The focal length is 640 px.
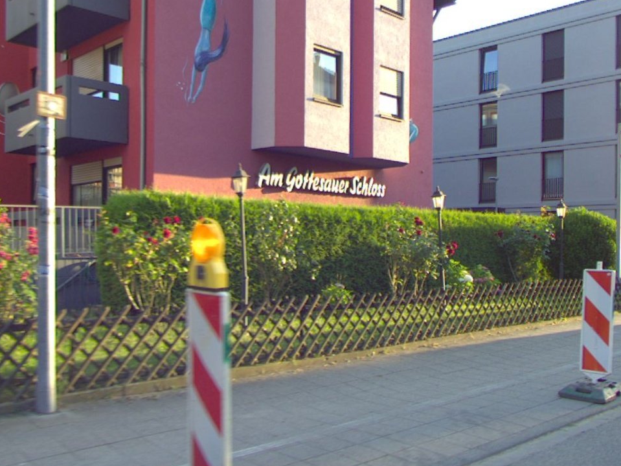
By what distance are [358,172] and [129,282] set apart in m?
10.3

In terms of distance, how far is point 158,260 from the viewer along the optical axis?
27.1ft

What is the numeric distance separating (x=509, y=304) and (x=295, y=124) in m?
6.18

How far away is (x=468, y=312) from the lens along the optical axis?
1041 centimetres

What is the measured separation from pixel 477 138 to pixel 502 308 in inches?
975

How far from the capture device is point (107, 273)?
33.6ft

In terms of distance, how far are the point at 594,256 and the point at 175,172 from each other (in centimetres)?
1080

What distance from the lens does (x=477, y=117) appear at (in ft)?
119

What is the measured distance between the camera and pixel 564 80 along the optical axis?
32.8 m

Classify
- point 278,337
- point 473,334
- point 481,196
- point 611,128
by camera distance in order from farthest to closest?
point 481,196 → point 611,128 → point 473,334 → point 278,337

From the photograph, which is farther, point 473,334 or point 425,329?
point 473,334

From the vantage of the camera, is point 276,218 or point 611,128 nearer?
point 276,218

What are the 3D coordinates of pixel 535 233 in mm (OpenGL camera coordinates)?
(5392, -19, -16168)

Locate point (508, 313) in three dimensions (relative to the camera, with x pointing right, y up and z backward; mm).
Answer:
(3545, -1394, -12018)

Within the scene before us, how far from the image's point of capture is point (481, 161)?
36041 mm

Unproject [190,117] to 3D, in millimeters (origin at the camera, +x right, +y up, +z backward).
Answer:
(-2753, 2544, -14523)

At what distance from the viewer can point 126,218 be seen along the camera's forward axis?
984cm

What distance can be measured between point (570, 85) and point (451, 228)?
20.9 meters

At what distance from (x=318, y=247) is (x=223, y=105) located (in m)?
4.84

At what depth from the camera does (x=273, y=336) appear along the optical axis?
27.9ft

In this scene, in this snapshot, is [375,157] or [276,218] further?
[375,157]

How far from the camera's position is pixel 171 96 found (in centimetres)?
1414

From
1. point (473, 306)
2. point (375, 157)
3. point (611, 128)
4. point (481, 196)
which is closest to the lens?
point (473, 306)
